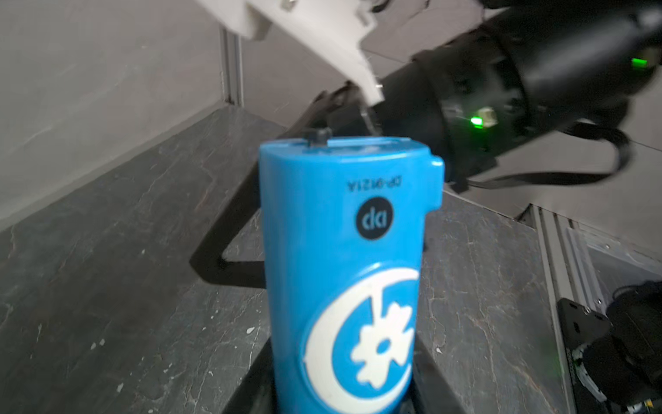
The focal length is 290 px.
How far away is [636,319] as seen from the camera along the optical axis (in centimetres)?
28.8

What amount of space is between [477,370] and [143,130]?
0.646m

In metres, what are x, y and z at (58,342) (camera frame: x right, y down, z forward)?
(-0.273, 0.127, 0.315)

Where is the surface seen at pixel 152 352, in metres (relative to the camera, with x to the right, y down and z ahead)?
(-0.183, 0.140, 0.321)

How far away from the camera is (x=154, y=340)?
32.8cm

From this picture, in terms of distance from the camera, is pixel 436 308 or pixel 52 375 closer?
pixel 52 375

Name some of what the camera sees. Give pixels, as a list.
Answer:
- blue flashlight [347, 291]

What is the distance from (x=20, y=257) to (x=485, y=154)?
19.89 inches

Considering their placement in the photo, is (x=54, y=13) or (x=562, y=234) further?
(x=562, y=234)

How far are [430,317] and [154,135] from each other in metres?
0.568

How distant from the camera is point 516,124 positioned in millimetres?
108

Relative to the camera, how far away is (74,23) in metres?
0.396

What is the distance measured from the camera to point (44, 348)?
1.019ft

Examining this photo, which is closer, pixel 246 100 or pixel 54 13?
pixel 54 13

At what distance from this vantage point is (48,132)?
0.423 metres

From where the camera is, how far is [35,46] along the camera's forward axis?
37.2 centimetres

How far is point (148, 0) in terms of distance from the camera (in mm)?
468

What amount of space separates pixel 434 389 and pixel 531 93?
0.097m
